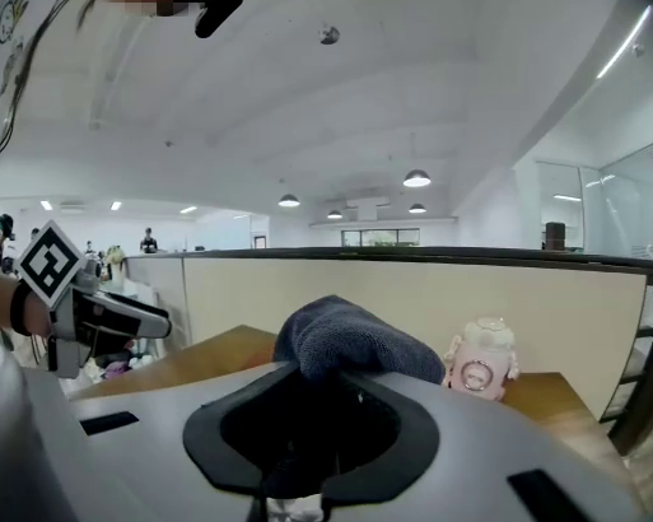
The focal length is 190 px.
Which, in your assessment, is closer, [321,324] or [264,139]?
[321,324]

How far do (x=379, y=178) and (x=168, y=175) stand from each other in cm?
535.9

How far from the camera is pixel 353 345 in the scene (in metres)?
0.091

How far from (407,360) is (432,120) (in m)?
4.228

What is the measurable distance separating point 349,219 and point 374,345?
6.308 metres

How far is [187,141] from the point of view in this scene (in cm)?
306.7

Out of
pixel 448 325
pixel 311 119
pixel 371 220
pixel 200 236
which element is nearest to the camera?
pixel 448 325

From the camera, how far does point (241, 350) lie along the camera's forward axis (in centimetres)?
49.0

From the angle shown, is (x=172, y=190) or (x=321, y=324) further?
(x=172, y=190)

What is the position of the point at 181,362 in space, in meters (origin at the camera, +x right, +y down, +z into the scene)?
(-0.383, 0.268, 0.394)

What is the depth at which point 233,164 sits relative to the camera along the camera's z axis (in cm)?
419.5

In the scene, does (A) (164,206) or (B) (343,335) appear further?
(A) (164,206)

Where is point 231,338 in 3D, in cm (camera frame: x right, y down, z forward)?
(-31.3, 25.4, 56.2)

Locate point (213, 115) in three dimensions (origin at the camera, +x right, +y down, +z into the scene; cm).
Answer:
(-198.8, -264.9, 266.1)

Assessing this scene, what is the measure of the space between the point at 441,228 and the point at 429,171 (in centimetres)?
167.9

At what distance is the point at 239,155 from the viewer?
4.045 metres

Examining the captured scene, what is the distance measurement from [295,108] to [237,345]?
12.312 feet

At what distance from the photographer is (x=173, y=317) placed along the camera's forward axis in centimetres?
100.8

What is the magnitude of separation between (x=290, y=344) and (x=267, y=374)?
0.032 meters

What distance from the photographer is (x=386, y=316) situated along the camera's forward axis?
44.7 cm

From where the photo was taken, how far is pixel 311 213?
6.165 m

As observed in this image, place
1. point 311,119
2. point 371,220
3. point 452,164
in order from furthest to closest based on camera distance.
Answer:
1. point 371,220
2. point 452,164
3. point 311,119

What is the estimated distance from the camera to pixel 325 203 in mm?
6228
